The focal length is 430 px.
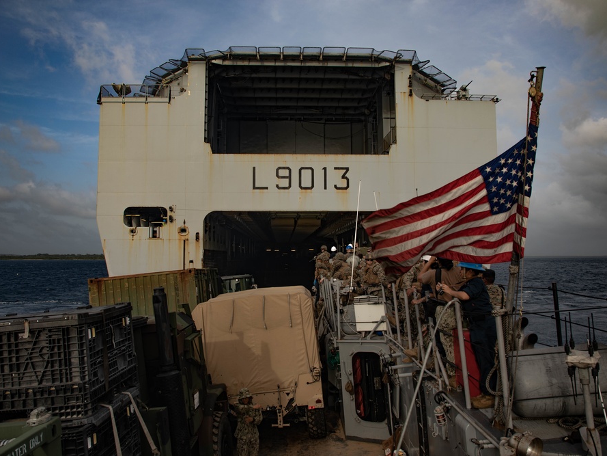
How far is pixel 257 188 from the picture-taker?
47.7 feet

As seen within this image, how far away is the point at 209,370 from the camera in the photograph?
7517mm

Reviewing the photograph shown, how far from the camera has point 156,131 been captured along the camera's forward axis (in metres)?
14.6

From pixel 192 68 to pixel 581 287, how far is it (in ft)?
142

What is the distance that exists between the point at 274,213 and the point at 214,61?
19.1 ft

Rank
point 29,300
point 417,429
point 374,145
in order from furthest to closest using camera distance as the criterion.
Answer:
point 29,300 → point 374,145 → point 417,429

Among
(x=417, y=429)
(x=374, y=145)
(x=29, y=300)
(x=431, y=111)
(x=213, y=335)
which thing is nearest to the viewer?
(x=417, y=429)

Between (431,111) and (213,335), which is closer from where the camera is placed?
(213,335)

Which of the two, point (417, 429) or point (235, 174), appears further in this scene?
point (235, 174)

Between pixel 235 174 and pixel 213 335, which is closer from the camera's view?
pixel 213 335

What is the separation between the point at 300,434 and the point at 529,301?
3000 centimetres

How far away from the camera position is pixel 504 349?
3742 millimetres

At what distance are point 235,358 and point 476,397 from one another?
4.38 m

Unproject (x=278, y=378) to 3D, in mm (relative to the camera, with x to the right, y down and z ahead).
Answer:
(-435, 2577, 7450)

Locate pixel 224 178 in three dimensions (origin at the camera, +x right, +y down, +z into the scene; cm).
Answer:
(-265, -167, 1450)

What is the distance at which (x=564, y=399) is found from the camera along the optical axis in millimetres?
3802

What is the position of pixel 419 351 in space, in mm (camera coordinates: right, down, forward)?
(1499, 1588, 5627)

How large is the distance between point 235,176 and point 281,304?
762cm

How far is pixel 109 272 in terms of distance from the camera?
14.3 meters

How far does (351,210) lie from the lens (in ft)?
47.3

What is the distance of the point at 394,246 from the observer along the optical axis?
17.2ft

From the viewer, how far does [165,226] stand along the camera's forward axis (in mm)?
14335

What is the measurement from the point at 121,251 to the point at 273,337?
872cm
